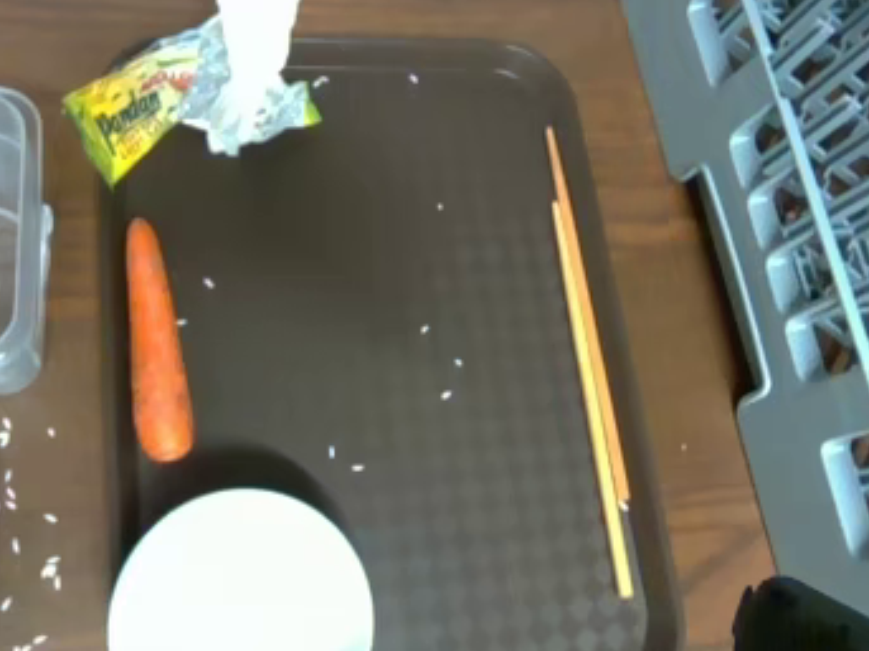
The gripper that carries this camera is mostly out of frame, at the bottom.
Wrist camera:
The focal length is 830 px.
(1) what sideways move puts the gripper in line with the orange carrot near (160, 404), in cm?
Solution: 9.5 centimetres to the left
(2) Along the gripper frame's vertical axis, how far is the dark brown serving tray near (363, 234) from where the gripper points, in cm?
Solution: 9.2 centimetres down
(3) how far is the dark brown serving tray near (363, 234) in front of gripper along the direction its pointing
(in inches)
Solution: 15.6 inches
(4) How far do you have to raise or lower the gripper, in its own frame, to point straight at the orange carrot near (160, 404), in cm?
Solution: 14.1 centimetres down
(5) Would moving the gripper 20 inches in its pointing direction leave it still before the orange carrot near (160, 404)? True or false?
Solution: false
